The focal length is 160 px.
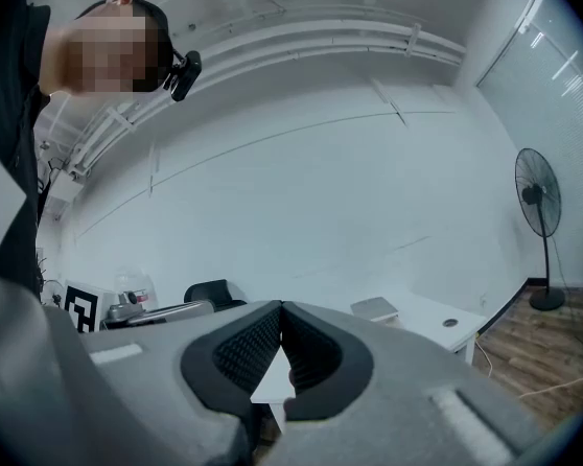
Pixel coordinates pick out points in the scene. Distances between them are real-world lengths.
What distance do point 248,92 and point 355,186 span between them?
1.412 meters

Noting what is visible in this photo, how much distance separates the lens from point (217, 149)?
3.875 feet

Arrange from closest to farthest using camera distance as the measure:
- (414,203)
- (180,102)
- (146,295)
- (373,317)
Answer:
1. (373,317)
2. (414,203)
3. (146,295)
4. (180,102)

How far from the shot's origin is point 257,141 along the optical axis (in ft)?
3.767

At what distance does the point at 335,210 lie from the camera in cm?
104.2

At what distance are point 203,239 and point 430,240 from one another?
1709 millimetres

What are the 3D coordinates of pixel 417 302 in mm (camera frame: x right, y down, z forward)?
(898, 503, 920)

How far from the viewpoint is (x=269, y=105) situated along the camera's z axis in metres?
1.181

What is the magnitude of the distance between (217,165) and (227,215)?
1.478 feet

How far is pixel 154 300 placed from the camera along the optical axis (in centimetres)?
112.8

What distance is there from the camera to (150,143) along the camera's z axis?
1300 millimetres

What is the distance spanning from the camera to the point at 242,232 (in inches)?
43.05

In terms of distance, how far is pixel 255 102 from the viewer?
1198 mm

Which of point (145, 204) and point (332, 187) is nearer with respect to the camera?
point (332, 187)

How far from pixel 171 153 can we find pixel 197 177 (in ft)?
1.741

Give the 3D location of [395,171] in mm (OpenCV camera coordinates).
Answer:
(782, -448, 1019)

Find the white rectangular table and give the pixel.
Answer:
[428, 324]

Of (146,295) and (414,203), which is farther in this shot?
(146,295)
